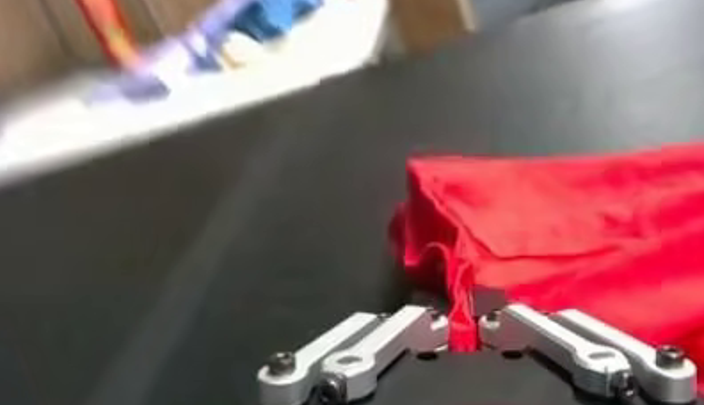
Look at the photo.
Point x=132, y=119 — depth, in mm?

790 mm

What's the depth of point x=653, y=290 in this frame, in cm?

23.1 cm

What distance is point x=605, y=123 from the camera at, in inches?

13.5 in

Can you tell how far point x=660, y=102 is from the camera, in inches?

13.4 in

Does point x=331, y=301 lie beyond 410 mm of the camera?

no

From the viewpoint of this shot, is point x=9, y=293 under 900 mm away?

yes

